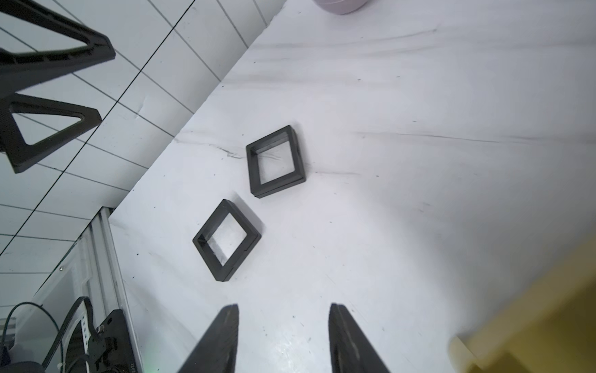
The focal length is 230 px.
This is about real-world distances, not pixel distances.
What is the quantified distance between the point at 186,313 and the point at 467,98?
39.3 cm

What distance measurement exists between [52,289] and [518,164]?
0.719 meters

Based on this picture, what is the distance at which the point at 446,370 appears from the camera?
18.2 centimetres

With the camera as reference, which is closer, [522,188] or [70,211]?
[522,188]

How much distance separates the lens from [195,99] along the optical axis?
0.407 metres

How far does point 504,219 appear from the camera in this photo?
198 mm

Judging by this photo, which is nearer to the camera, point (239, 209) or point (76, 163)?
point (239, 209)

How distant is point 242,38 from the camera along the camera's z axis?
393mm

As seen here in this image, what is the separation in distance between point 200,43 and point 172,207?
0.252m

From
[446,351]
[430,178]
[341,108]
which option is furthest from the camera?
[341,108]

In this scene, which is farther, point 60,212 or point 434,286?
point 60,212

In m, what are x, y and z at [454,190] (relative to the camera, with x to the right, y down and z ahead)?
(0.142, 0.003, 0.218)

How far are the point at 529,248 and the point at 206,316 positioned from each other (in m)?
0.319

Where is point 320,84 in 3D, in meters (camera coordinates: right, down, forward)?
(0.029, -0.131, 0.319)

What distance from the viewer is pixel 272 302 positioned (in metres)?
0.248

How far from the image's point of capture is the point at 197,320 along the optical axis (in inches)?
10.86

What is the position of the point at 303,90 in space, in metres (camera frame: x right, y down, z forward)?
(0.006, -0.128, 0.328)

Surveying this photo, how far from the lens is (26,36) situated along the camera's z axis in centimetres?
25.5

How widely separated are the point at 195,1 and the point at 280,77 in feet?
0.518

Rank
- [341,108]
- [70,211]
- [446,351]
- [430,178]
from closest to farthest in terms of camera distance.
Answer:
[446,351] < [430,178] < [341,108] < [70,211]

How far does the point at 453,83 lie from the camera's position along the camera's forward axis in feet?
0.821

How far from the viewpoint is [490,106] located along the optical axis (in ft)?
0.753

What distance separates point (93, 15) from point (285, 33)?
0.870ft
